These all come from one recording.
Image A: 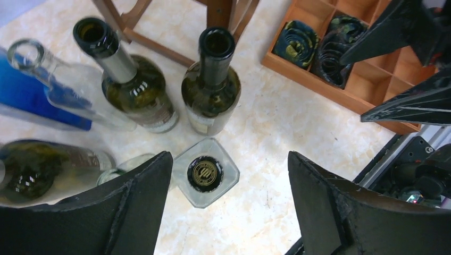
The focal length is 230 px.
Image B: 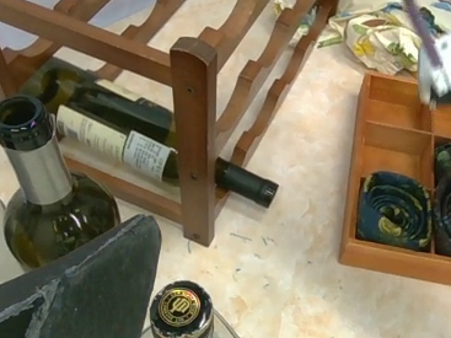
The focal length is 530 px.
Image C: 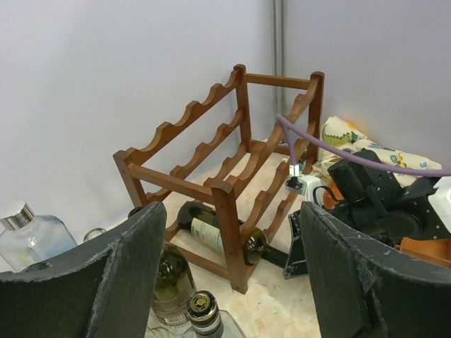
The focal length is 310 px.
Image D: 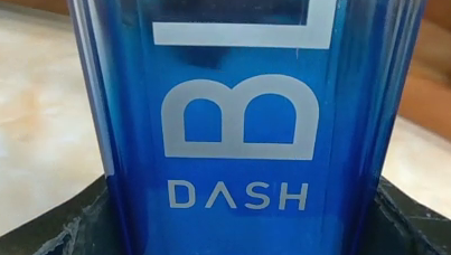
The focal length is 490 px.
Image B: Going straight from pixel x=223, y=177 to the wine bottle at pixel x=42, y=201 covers 25.8 cm.
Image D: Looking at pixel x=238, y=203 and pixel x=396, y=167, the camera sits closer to pixel x=238, y=203.
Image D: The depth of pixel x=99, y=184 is 11.8 cm.
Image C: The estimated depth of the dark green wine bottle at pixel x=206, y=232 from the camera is 61.6 cm.
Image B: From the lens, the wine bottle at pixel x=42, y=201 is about 34.4 cm away.
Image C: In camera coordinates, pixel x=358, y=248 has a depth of 8.5 cm.
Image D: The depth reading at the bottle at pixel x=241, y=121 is 8.8 cm.
